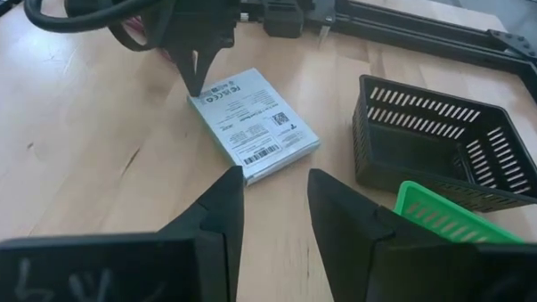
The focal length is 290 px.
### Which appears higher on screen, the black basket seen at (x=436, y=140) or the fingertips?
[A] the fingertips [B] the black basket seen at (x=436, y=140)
B

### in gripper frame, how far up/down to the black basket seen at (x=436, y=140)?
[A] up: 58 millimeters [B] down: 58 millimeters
B

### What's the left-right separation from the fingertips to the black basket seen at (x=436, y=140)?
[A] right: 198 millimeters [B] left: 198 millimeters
A

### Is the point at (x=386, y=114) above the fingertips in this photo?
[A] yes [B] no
A

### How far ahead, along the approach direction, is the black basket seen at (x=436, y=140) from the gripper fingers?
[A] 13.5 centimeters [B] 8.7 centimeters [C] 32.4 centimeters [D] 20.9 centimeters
D

